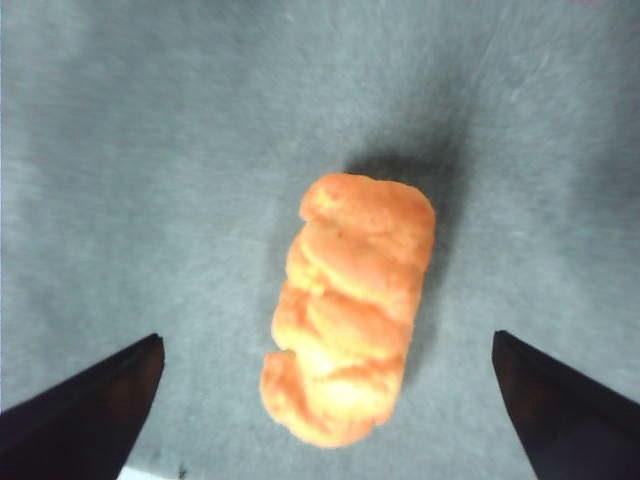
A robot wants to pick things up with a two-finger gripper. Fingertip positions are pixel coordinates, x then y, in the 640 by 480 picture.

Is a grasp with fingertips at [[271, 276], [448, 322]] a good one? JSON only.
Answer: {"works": true}

